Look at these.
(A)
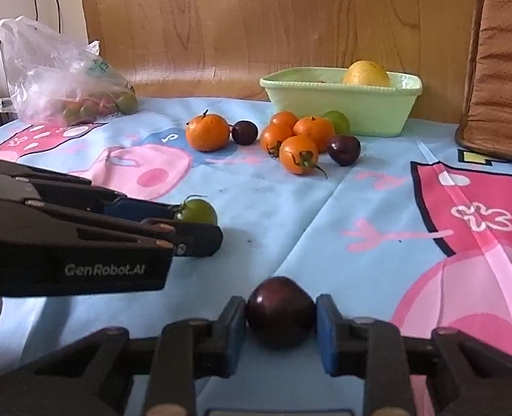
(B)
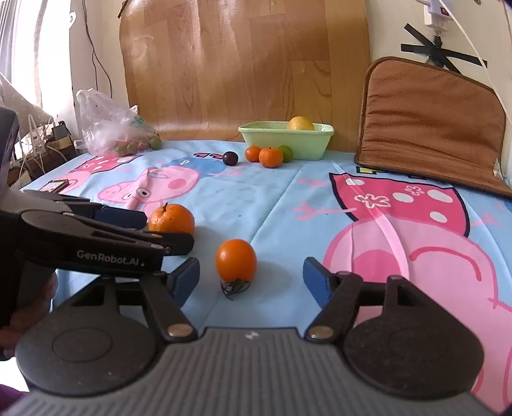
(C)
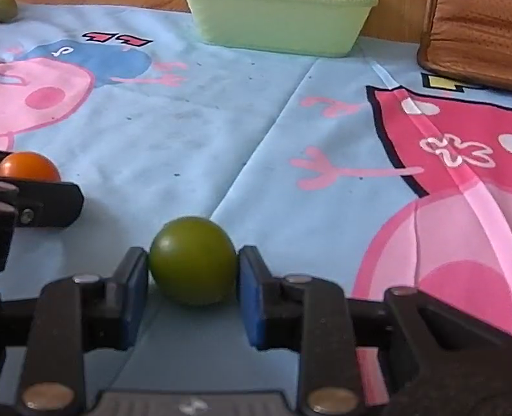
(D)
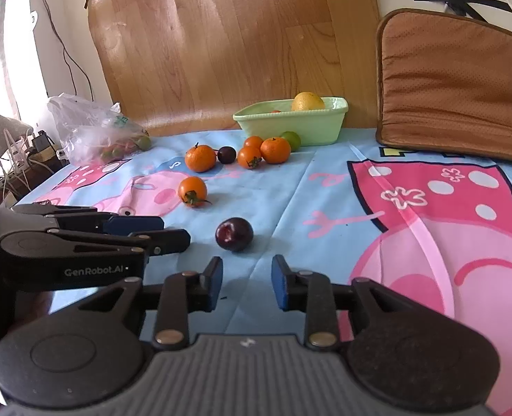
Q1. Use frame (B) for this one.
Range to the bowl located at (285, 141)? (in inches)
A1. Approximately 15.0 inches.

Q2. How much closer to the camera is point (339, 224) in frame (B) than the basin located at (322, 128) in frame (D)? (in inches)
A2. 4.9 inches.

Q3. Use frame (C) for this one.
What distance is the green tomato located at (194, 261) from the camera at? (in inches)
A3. Approximately 5.2 inches.

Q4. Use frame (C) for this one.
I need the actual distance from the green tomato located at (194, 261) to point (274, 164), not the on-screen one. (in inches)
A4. Approximately 4.1 inches.

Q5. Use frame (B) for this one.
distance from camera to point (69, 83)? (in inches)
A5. Approximately 23.1 inches.

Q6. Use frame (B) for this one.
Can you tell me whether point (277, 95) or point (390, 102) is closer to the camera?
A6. Point (390, 102).

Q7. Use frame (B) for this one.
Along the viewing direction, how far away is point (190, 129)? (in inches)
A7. Approximately 25.6 inches.

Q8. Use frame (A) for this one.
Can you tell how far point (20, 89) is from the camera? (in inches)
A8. Approximately 18.9 inches.

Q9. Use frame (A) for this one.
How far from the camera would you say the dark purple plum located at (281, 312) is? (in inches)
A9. Approximately 5.2 inches.

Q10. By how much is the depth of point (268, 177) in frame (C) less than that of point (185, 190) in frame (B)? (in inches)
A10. 3.1 inches.

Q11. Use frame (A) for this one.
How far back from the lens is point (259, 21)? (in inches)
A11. Approximately 20.7 inches.

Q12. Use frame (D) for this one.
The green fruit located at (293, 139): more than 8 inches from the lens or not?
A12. Yes.

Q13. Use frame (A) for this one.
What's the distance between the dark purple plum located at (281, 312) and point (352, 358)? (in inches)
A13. Approximately 1.8 inches.

